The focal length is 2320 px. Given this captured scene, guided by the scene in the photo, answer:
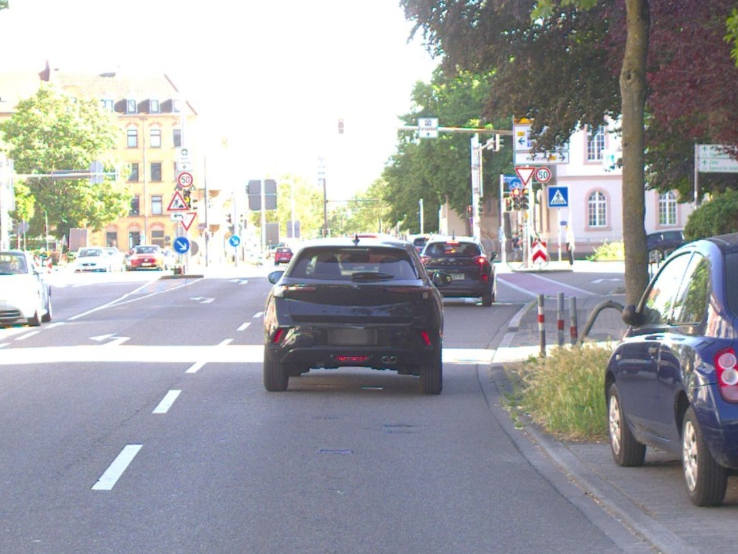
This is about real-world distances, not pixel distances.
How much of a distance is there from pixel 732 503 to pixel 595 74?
130 feet

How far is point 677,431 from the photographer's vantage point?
1405cm

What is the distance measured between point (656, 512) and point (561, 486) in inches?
64.9

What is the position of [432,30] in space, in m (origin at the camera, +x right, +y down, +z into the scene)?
(1.38, -5.34, 50.53)

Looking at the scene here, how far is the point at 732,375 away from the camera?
12.7 m

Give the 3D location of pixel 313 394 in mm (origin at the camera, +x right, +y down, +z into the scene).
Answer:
(-534, 1132, 22446)

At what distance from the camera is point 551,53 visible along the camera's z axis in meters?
51.3

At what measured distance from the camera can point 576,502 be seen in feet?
45.6

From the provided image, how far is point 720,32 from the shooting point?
2702 centimetres

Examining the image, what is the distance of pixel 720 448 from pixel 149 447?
5.50 meters

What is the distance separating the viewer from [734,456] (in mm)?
12597

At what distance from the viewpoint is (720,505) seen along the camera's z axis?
12878 millimetres

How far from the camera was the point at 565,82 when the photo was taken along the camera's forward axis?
51.6m

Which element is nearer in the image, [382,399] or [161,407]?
[161,407]

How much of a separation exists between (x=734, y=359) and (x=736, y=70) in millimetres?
14190

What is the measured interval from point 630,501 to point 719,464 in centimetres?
93

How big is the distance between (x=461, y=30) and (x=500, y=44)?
995mm

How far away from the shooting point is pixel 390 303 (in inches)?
863

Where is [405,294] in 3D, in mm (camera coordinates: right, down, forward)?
(344, 168, 21954)
